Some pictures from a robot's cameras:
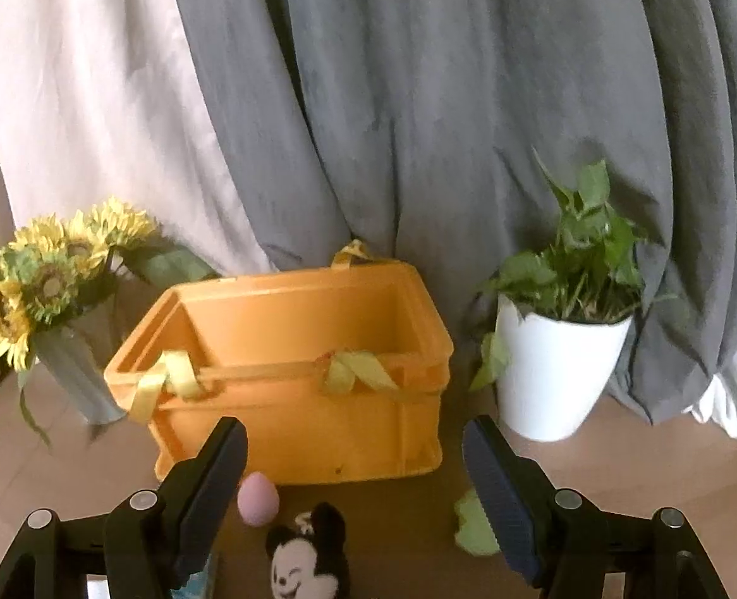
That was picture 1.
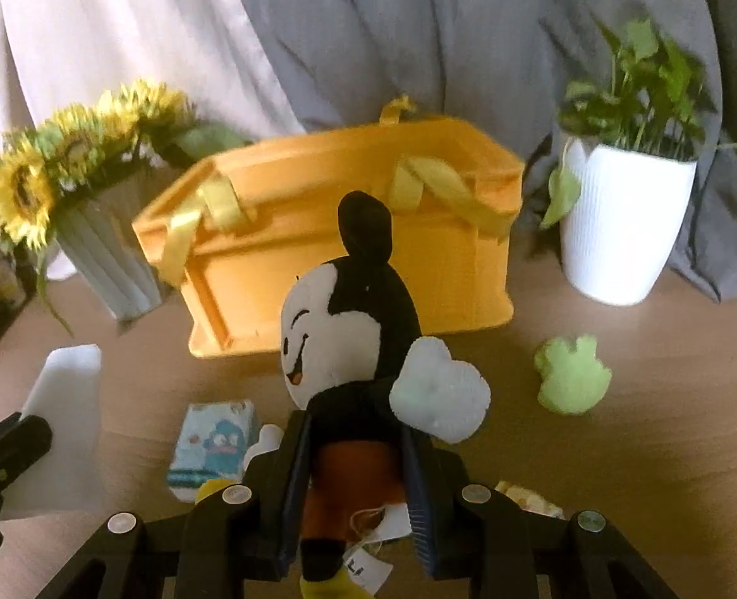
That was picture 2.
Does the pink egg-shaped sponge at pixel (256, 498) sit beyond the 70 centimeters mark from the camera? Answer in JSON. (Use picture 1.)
{"answer": false}
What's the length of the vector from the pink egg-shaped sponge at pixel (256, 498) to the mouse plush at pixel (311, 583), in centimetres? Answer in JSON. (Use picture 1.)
{"answer_cm": 10.6}
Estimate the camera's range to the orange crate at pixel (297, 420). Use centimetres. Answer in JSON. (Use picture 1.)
{"answer_cm": 30.7}
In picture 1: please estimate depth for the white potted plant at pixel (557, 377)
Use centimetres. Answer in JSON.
{"answer_cm": 31.9}
